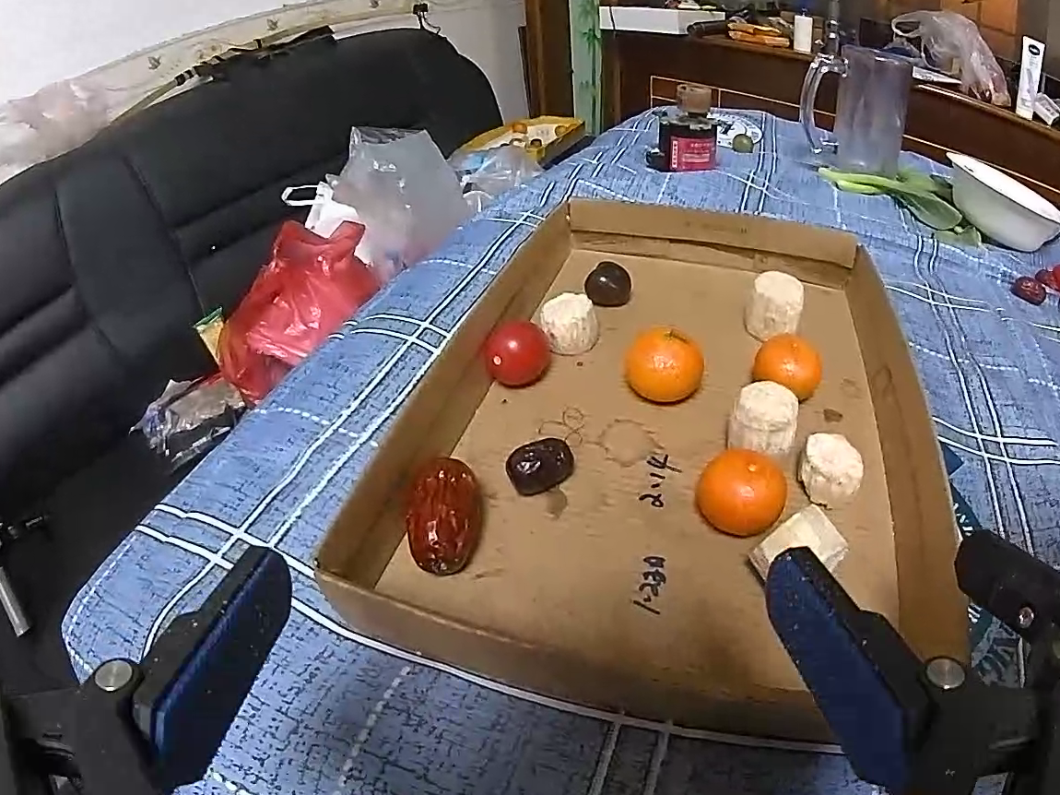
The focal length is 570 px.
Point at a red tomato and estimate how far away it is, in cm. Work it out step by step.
Position in the image: (514, 352)
Opposite edges: (486, 364), (548, 343)
Span in the image = √((548 − 486)² + (364 − 343)²) = 65 px
Real span ≈ 3.1 cm
Distance from the camera = focal length × real span ÷ span in the image = 570 × 3.1 ÷ 65 = 27.2 cm
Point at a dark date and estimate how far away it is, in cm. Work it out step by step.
Position in the image: (442, 506)
Opposite edges: (444, 457), (444, 575)
Span in the image = 575 − 457 = 118 px
Real span ≈ 4.3 cm
Distance from the camera = focal length × real span ÷ span in the image = 570 × 4.3 ÷ 118 = 20.8 cm
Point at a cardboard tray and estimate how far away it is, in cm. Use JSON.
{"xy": [550, 611], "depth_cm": 18.2}
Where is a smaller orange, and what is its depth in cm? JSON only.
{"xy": [740, 490], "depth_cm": 18.6}
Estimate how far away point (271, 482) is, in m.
0.219
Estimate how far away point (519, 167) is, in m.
1.049
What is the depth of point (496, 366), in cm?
26.5
